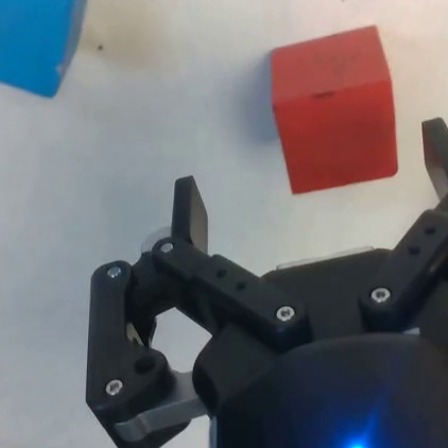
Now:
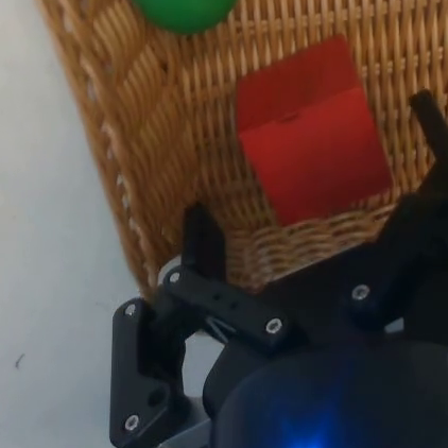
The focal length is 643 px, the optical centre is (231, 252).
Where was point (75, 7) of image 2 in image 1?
out of view
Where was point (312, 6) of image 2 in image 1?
out of view
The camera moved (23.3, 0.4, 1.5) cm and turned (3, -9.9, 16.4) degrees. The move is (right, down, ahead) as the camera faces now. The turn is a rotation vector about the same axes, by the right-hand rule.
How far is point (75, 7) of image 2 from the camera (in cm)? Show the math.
Match in image 1: out of view, so can't triangulate
Depth by eye ≈ 21.9 cm
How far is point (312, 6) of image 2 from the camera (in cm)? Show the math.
Match in image 1: out of view, so can't triangulate
Depth by eye ≈ 26.5 cm
